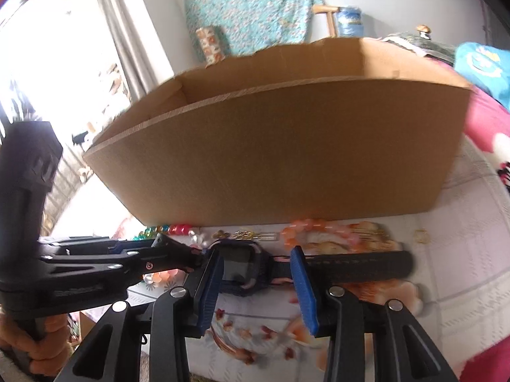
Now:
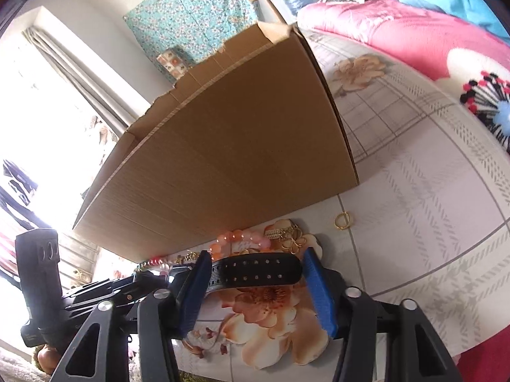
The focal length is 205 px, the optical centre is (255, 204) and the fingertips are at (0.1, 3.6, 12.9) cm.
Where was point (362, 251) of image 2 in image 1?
[436, 264]
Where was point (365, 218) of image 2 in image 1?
[437, 238]
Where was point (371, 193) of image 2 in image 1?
[440, 220]
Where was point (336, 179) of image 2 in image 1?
[416, 200]
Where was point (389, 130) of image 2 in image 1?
[453, 177]
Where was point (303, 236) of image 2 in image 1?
[387, 242]
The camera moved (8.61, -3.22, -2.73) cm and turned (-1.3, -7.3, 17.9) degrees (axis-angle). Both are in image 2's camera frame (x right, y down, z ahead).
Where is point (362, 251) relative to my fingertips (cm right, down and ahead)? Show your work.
In image 1: (436, 264)
Lens distortion: too large to triangulate
Estimated depth ≈ 11.2 cm
Right of the camera ≈ 6.6 cm
Down from the camera ≈ 2.9 cm
Offset = (right, down, depth) - fingertips = (6.6, 2.9, 11.2) - (0.1, 3.6, 12.9) = (6.5, -0.7, -1.7) cm
Would the fingertips close on that exact spot? no
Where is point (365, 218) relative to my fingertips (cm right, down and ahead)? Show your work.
In image 1: (437, 238)
Lens distortion: too large to triangulate
Estimated depth ≈ 12.0 cm
Right of the camera ≈ 7.2 cm
Down from the camera ≈ 0.9 cm
Offset = (right, down, depth) - fingertips = (7.2, 0.9, 12.0) - (0.1, 3.6, 12.9) = (7.1, -2.7, -0.9) cm
Would the fingertips close on that exact spot? no
